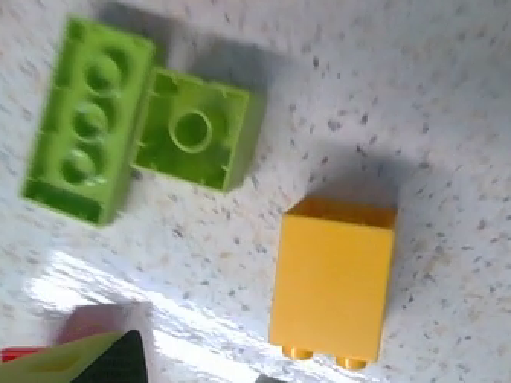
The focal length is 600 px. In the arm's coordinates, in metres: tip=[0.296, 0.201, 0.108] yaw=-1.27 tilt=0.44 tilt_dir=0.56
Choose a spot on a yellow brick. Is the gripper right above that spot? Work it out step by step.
Yellow brick: pixel (333, 276)
Going straight down, the gripper lands at: (366, 256)
Gap right in the image: about -0.009 m
Gap up in the image: about -0.006 m
Image right, in the arm's axes = (cos(yaw), sin(yaw)) = (cos(-1.27), sin(-1.27)) = (0.296, -0.955)
Image up, in the arm's axes = (-sin(yaw), cos(yaw)) = (0.955, 0.296)
Move = gap right * image right + gap up * image up = -0.009 * (0.296, -0.955) + (-0.006) * (0.955, 0.296) = (-0.008, 0.007) m
New position = tip + move = (0.296, 0.201) + (-0.008, 0.007) = (0.288, 0.208) m
Distance to move = sqrt((-0.008)^2 + 0.007^2) = 0.011 m
Lined up (within 0.02 m)? 0.011 < 0.02, so yes
